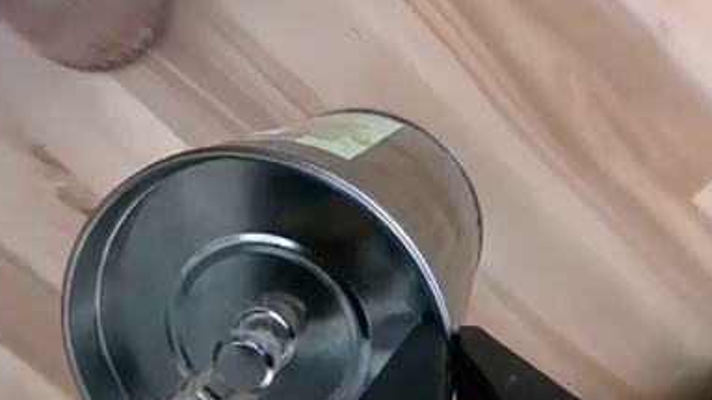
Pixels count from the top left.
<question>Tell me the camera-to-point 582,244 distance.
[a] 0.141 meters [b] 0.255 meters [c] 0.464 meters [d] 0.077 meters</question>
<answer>[b] 0.255 meters</answer>
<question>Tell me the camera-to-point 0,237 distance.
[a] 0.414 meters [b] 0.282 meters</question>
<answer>[b] 0.282 meters</answer>
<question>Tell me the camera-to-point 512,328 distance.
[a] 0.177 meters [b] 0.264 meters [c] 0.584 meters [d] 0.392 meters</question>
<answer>[b] 0.264 meters</answer>
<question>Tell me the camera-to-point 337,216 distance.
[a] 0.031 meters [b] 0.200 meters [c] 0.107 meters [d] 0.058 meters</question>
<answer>[c] 0.107 meters</answer>
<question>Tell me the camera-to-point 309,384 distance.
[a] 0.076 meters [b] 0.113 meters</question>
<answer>[b] 0.113 meters</answer>
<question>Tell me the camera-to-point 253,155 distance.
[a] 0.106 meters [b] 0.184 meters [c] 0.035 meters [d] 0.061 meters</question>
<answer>[a] 0.106 meters</answer>
